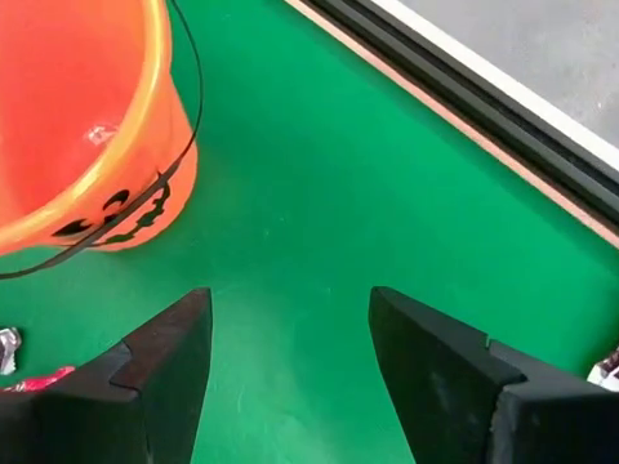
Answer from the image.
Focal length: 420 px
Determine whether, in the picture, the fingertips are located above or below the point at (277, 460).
The fingertips appear above the point at (277, 460) in the picture.
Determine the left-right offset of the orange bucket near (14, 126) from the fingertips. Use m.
Close to 0.165 metres left.
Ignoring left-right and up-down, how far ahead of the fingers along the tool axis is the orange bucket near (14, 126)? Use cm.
Something like 17.2 centimetres.
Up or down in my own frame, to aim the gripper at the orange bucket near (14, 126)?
The gripper should go up.
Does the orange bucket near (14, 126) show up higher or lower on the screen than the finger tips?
The orange bucket near (14, 126) is higher in the photo.
